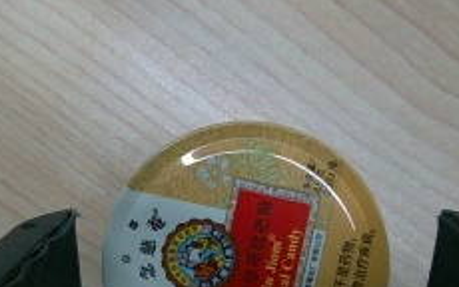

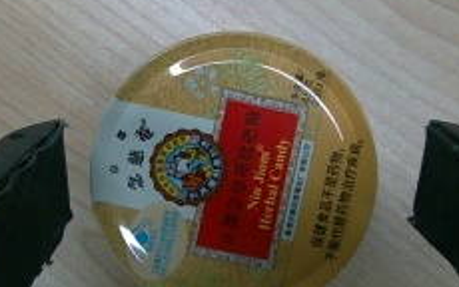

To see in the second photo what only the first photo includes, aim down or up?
Up

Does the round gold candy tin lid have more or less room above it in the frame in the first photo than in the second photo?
More

